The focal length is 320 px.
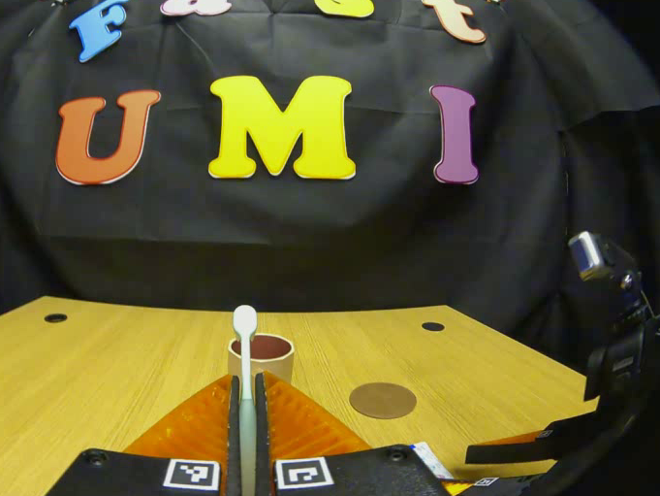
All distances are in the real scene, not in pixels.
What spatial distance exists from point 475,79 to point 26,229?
1286 mm

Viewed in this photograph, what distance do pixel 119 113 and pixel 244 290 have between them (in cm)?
58.1

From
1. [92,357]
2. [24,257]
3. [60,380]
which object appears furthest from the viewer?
[24,257]

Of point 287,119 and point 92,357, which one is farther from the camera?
point 287,119

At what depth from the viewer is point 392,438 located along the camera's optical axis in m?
0.275

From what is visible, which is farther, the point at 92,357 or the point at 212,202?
the point at 212,202

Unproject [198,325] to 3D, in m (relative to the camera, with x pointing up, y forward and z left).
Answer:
(-0.174, 0.543, 0.249)

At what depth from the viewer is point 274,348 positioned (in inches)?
12.97

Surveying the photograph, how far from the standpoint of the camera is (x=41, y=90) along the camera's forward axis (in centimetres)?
44.5

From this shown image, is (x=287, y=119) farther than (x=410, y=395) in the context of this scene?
Yes

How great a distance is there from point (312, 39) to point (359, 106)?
0.259 meters

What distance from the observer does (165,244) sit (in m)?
0.595

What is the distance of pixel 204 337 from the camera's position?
494 millimetres

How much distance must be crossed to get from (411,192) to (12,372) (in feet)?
2.801

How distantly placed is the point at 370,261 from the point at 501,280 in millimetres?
402

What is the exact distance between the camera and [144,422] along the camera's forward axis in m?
0.238

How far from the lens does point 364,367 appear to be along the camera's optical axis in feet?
1.462

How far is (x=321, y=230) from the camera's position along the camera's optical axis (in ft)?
2.198

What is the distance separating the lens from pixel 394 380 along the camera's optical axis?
405mm

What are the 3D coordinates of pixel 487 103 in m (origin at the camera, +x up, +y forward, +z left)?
(0.441, 0.701, -0.476)

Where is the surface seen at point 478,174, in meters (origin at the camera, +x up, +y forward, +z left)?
(0.211, 0.730, -0.401)

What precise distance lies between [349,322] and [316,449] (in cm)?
57.7

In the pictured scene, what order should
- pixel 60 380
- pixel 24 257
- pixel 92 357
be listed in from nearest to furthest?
pixel 60 380
pixel 92 357
pixel 24 257
